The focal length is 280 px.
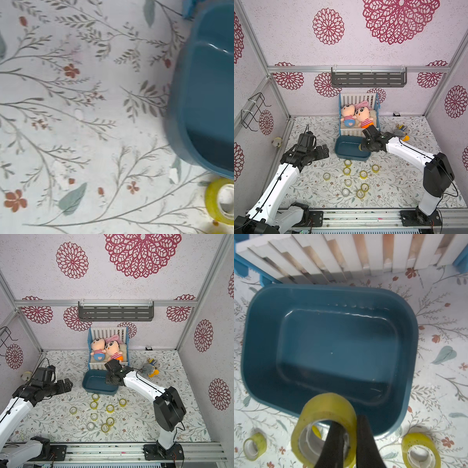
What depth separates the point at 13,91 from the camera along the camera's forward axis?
0.279 meters

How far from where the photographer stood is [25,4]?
0.295 meters

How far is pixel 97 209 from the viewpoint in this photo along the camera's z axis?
0.897 ft

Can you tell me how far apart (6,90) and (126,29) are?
135 millimetres

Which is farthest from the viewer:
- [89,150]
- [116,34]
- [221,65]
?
[221,65]

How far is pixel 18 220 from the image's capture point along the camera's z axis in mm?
260

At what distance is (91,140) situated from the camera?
0.931 ft

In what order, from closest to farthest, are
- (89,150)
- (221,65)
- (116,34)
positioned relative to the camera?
(89,150)
(116,34)
(221,65)

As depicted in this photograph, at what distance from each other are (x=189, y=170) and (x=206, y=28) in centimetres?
15.3

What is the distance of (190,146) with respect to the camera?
239mm

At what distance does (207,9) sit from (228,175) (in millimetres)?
153

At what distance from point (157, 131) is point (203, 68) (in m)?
0.096

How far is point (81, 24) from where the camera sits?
11.89 inches

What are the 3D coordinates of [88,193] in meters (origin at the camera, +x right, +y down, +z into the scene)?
(-0.026, 0.070, 0.274)

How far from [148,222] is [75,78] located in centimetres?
15.7

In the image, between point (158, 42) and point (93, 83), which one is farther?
point (158, 42)

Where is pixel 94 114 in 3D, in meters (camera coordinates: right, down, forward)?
(-0.021, -0.002, 0.289)

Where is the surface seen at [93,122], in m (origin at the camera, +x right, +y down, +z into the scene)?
(-0.022, 0.006, 0.287)

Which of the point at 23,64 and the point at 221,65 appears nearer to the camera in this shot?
the point at 23,64

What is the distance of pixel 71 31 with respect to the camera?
0.299 metres

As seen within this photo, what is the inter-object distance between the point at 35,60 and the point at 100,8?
8.7 cm

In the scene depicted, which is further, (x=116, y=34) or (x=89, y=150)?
(x=116, y=34)

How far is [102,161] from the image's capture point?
0.283 meters
